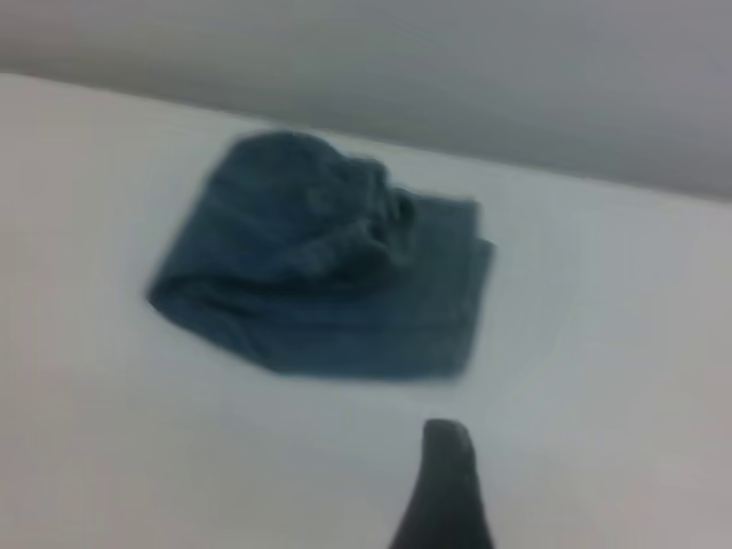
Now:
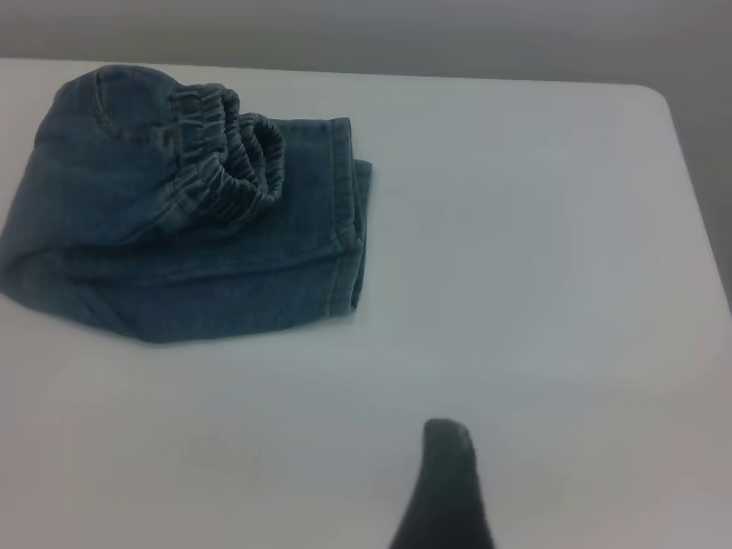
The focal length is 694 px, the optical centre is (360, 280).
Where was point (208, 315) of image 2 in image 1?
[329, 357]
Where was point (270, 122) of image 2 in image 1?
[412, 197]
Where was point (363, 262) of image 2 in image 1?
[475, 334]
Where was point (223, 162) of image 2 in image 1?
[365, 226]
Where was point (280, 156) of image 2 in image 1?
[415, 227]
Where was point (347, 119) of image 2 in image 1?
[479, 204]
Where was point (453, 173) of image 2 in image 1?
[571, 266]
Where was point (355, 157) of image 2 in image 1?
[481, 237]
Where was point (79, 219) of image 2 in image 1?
[236, 255]
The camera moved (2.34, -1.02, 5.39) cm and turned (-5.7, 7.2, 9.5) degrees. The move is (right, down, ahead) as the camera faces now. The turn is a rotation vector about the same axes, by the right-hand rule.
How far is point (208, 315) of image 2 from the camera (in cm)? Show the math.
Same point in image 1: (329, 357)
Lens distortion: small
With the camera's turn undone = (329, 357) rotated by (5.7, -7.2, -9.5) degrees = (249, 300)
Disparity in x = 249 - 208 = 41 px
Pixels from centre = 249 - 360 = -111 px
Depth = (focal length * move right - pixels from centre * move ahead) / disparity = (694 * 2.34 - (-111) * 5.39) / 41 = (1623.96 - (-598.29)) / 41 = 2222.25 / 41 = 54.2 cm
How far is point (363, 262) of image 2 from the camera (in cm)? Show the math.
Same point in image 1: (475, 334)
Lens distortion: small
With the camera's turn undone = (475, 334) rotated by (5.7, -7.2, -9.5) degrees = (388, 253)
Disparity in x = 388 - 363 = 25 px
Pixels from centre = 388 - 360 = 28 px
Depth = (focal length * move right - pixels from centre * move ahead) / disparity = (694 * 2.34 - 28 * 5.39) / 25 = (1623.96 - 150.92) / 25 = 1473.04 / 25 = 58.9 cm
